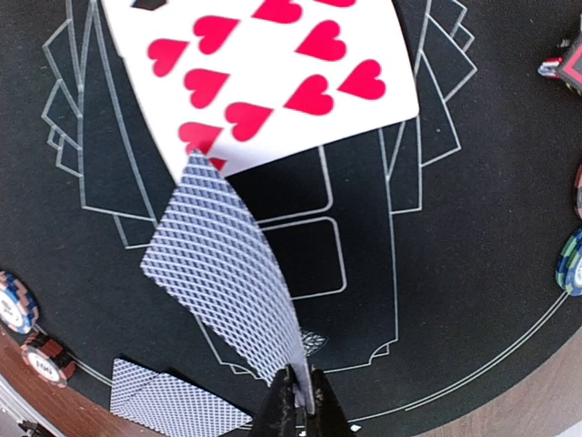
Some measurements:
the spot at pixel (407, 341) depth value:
0.132m.
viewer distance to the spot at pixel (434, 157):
0.097m.
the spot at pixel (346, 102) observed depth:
0.090m.
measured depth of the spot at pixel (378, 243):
0.111m.
